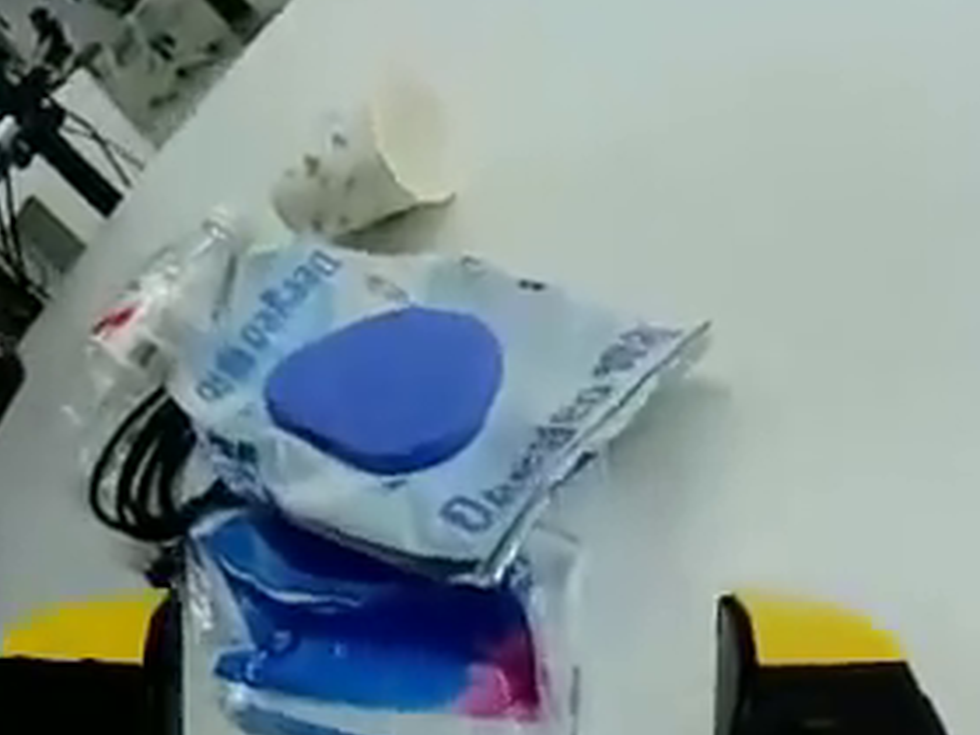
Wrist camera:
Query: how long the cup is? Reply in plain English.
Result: Roughly 0.091 m at its longest.
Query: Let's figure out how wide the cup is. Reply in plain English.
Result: Close to 0.053 m.
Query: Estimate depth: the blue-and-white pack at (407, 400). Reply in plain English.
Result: Maybe 0.236 m.
